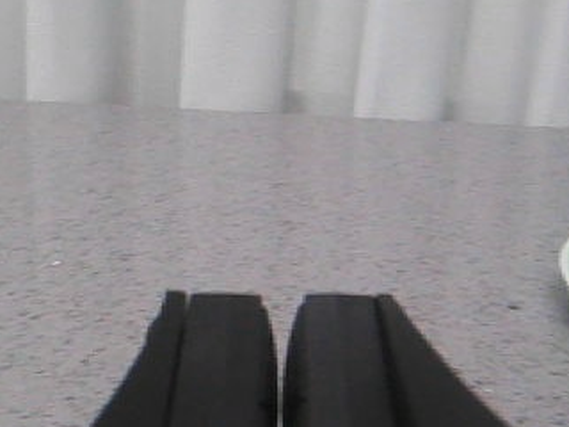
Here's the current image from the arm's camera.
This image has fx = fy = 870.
The estimated depth of the surface at <329, 324> from the camera is 10.9 centimetres.
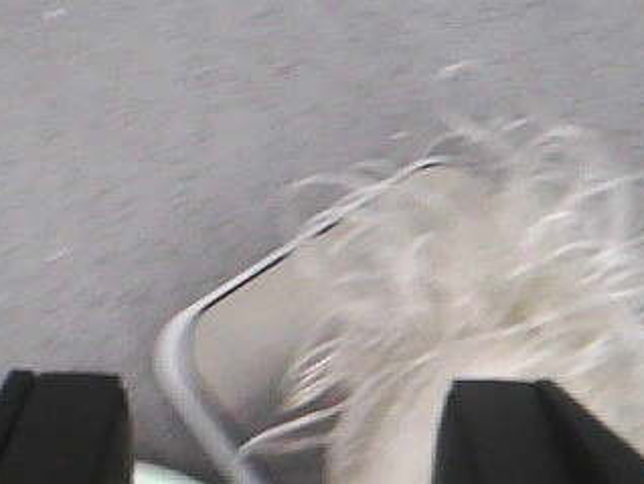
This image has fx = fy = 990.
The estimated depth of the surface at <75, 175> from the camera is 41.6 centimetres.
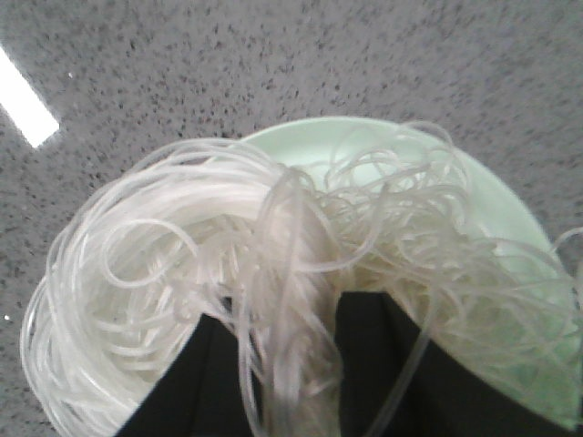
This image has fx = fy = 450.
The estimated depth of the surface at <179, 35> from the camera is 24.1 centimetres.
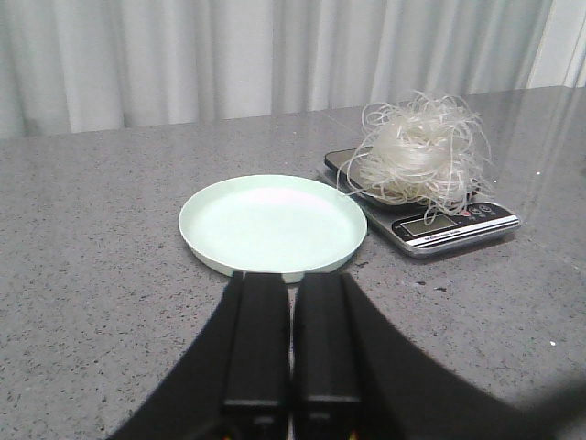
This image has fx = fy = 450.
The estimated depth of the surface at <100, 123> from the camera is 68.7 centimetres.
